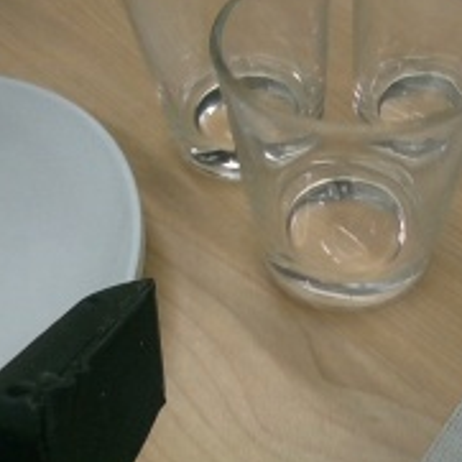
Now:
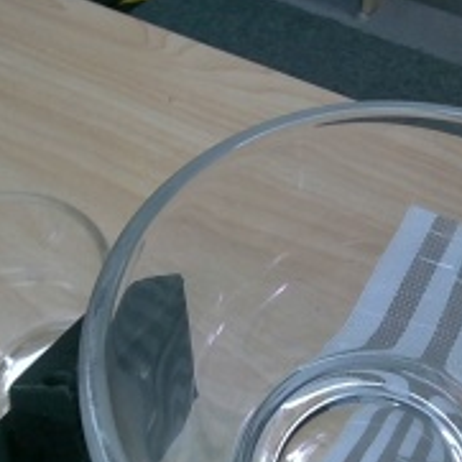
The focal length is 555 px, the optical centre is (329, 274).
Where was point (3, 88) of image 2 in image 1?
out of view
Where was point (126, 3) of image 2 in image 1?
out of view
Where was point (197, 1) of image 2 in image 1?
out of view
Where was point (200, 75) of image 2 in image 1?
out of view
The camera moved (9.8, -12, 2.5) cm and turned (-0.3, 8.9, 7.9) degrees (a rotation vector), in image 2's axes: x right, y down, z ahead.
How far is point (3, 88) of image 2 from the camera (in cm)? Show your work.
Match in image 1: out of view, so can't triangulate
Estimated depth: about 32.4 cm
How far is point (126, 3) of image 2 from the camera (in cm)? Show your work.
Match in image 1: out of view, so can't triangulate
Estimated depth: about 141.4 cm
